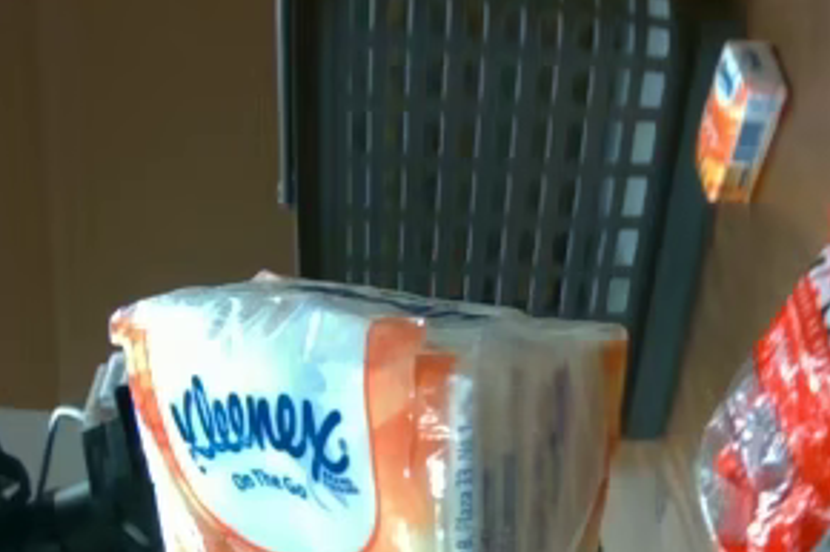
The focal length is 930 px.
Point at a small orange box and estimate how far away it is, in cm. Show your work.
Position in the image: (748, 92)
Edges: (716, 202), (763, 43)
Apparent span = √((763 - 716)² + (202 - 43)²) = 166 px
True span ≈ 8.7 cm
Depth = focal length × true span / apparent span = 930 × 8.7 / 166 = 48.7 cm
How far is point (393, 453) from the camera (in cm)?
8.7
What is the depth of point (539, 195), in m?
0.60
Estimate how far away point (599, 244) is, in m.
0.63
